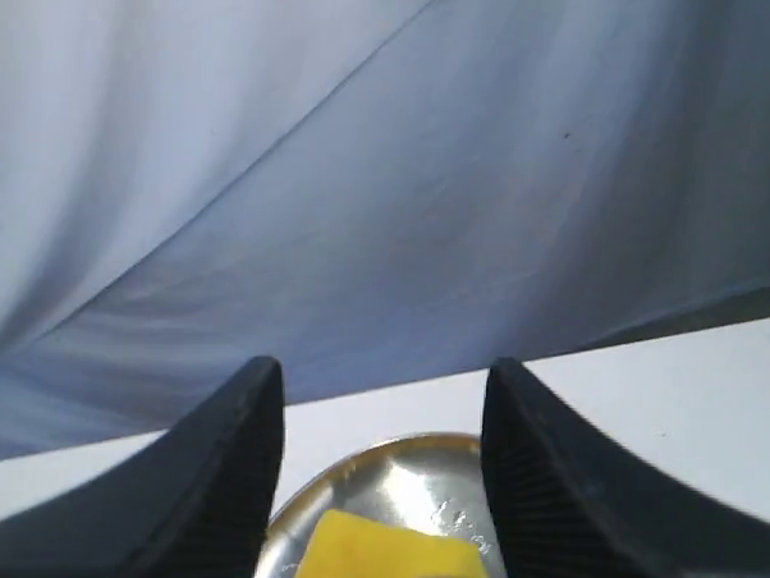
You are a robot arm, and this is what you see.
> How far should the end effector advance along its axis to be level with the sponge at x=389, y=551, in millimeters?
That'd be 180 millimeters.
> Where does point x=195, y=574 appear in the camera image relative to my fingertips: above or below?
Point x=195, y=574 appears below the fingertips in the camera image.
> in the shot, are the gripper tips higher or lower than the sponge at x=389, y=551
In the shot, the gripper tips appear higher than the sponge at x=389, y=551.
